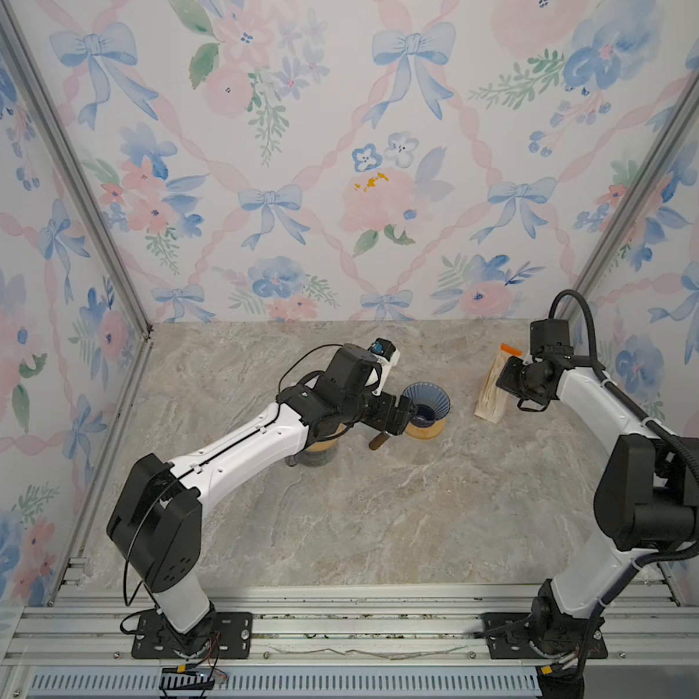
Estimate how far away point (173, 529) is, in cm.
43.7
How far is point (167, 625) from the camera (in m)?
0.61
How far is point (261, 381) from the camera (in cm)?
111.0
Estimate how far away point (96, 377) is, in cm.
103.8
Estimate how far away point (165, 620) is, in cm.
60.4
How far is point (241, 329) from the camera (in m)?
1.22
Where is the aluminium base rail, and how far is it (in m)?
(306, 643), 0.748 m
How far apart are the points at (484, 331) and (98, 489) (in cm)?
104.8
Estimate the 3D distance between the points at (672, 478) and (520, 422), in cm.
52.0
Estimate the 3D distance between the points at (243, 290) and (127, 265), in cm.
29.5
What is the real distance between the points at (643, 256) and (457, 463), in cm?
61.0
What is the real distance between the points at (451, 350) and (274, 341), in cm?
48.5
